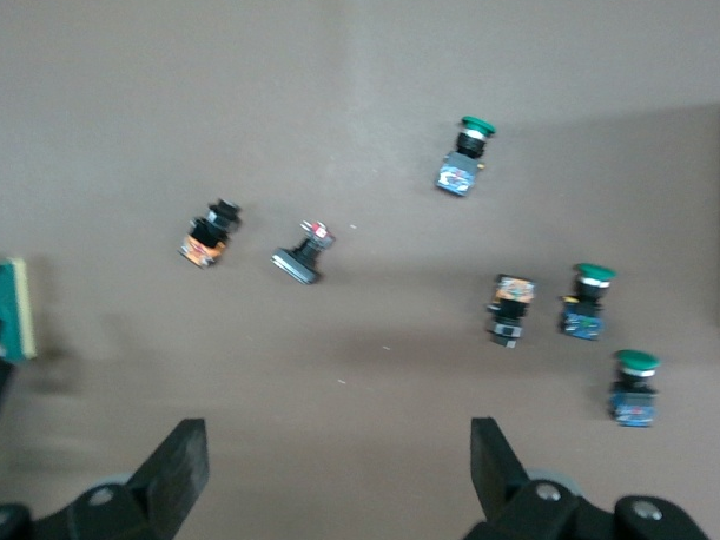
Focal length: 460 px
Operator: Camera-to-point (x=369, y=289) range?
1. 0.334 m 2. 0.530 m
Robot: 2.
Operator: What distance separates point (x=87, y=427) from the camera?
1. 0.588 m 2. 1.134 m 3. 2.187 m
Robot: 1.
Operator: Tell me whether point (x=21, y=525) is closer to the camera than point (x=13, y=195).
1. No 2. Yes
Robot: 2.
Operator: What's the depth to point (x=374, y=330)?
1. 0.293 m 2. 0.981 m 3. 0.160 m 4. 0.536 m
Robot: 4.
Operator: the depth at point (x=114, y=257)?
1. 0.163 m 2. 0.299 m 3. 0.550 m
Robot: 3.
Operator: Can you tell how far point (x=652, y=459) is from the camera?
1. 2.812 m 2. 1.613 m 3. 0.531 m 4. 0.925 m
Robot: 3.
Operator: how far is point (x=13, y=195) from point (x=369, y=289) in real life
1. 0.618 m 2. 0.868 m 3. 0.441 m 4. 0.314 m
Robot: 3.
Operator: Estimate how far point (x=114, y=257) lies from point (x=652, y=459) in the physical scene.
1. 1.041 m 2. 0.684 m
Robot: 2.
